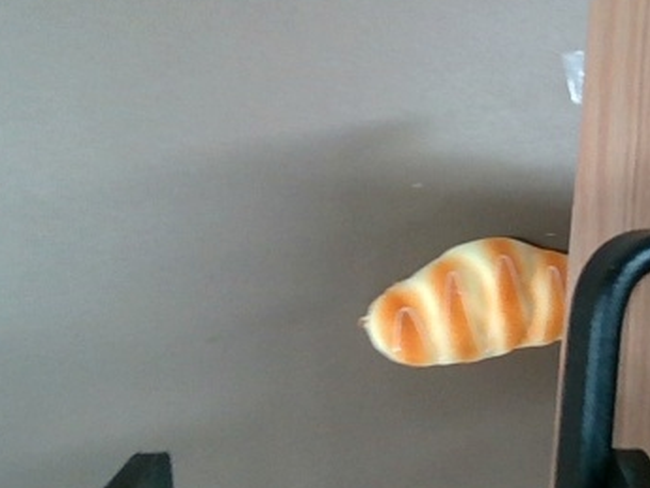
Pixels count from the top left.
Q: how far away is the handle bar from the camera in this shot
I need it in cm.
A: About 14.2 cm
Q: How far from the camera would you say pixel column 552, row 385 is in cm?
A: About 41.7 cm
